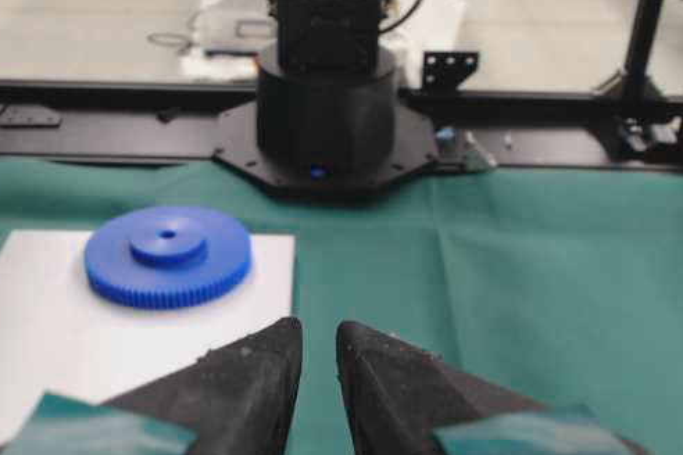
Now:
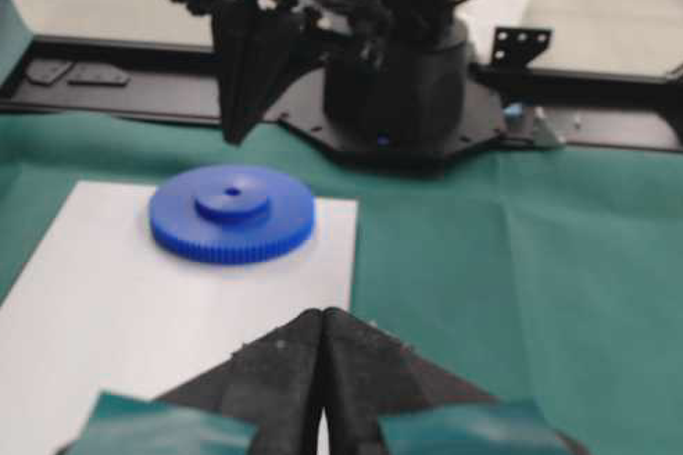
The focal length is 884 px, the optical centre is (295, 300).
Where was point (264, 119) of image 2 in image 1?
[198, 156]
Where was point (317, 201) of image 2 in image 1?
[253, 239]
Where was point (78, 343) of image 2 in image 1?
[15, 401]
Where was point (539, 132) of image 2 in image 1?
[470, 156]
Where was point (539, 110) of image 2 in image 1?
[469, 134]
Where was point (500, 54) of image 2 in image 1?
[430, 78]
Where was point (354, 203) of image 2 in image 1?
[291, 238]
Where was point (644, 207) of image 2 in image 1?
[575, 226]
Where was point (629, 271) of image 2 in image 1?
[562, 292]
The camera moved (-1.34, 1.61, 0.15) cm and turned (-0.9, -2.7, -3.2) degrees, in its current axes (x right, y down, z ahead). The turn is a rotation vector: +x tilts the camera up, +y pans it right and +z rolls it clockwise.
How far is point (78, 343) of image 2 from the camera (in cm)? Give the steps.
In image 1: (15, 401)
Lens distortion: small
Without the rotation = (15, 401) rotated by (0.9, 2.7, 3.2) degrees = (56, 371)
Parallax in y = 371 - 343 = 28 px
Pixels from centre = 371 - 300 = 71 px
Depth = (focal length * move down - pixels from centre * move ahead) / parallax = (884 * 1.61 - 71 * 0.15) / 28 = (1423.24 - 10.65) / 28 = 1412.59 / 28 = 50.4 cm
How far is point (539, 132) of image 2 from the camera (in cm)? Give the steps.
In image 1: (470, 156)
Lens distortion: small
Without the rotation = (470, 156) rotated by (0.9, 2.7, 3.2) degrees = (523, 151)
Parallax in y = 151 - 132 = 19 px
Pixels from centre = 151 - 300 = -149 px
Depth = (focal length * move down - pixels from centre * move ahead) / parallax = (884 * 1.61 - (-149) * 0.15) / 19 = (1423.24 - (-22.35)) / 19 = 1445.59 / 19 = 76.1 cm
